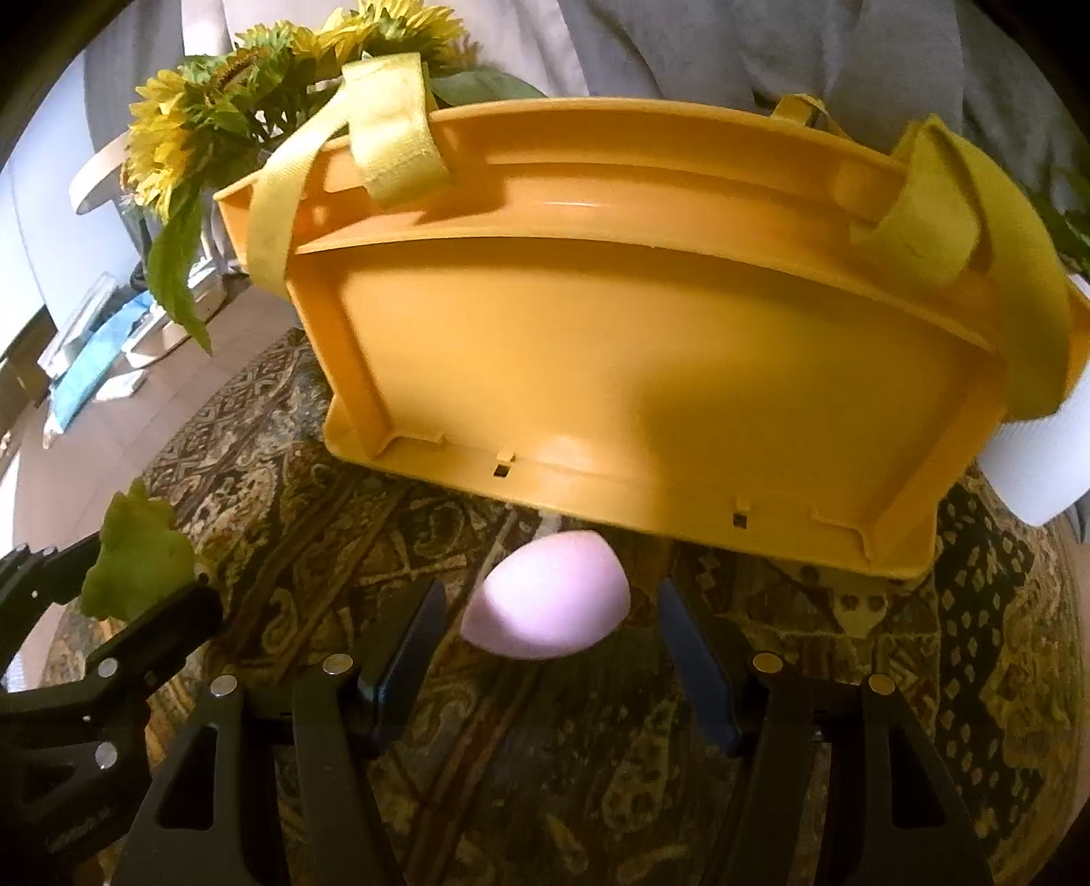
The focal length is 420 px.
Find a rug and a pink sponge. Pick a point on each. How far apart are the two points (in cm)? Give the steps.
Rug: at (341, 478), depth ≈ 18.8 cm
Pink sponge: at (546, 593), depth ≈ 11.7 cm
Difference across the image ≈ 10.6 cm
Depth difference = 18.8 − 11.7 = 7.1 cm
Distance = √(difference across the image² + depth difference²) = √(10.6² + 7.1²) = 12.8 cm
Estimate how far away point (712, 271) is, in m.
0.084
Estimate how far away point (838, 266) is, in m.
0.065
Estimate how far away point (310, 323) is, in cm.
12.1
